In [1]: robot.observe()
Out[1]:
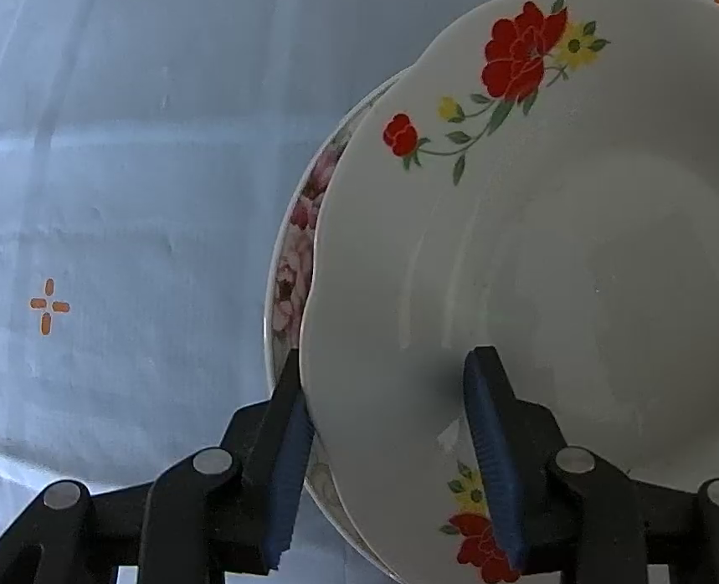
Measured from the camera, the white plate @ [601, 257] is 13cm away.
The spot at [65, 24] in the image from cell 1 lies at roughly 20cm from the camera.
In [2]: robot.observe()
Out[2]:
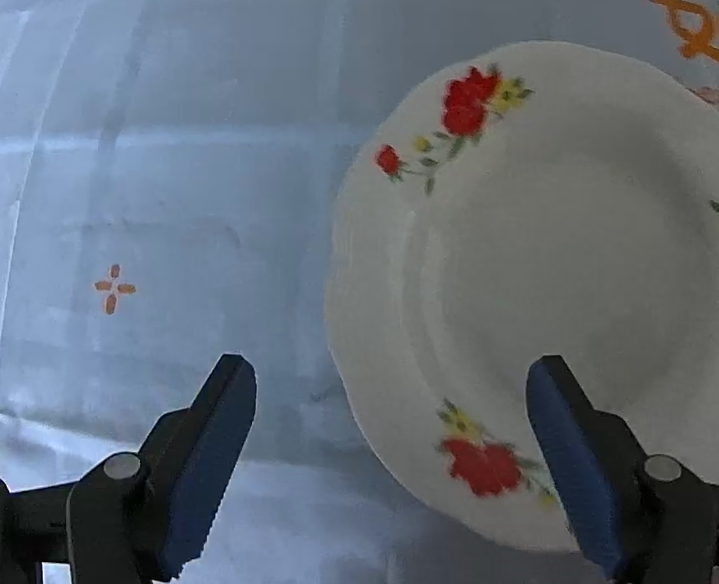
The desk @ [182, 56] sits 23cm from the camera.
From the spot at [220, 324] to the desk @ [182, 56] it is 14cm.
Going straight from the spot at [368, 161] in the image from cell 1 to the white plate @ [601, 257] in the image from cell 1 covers 7cm.
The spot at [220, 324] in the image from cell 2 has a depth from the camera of 20cm.
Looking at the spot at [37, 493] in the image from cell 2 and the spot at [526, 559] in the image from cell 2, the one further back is the spot at [526, 559] in the image from cell 2.
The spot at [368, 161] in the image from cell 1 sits 11cm from the camera.
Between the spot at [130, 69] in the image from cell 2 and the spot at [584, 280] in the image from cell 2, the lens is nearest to the spot at [584, 280] in the image from cell 2.
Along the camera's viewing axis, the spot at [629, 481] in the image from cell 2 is 7cm out.
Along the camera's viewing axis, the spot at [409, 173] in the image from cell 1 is 11cm out.
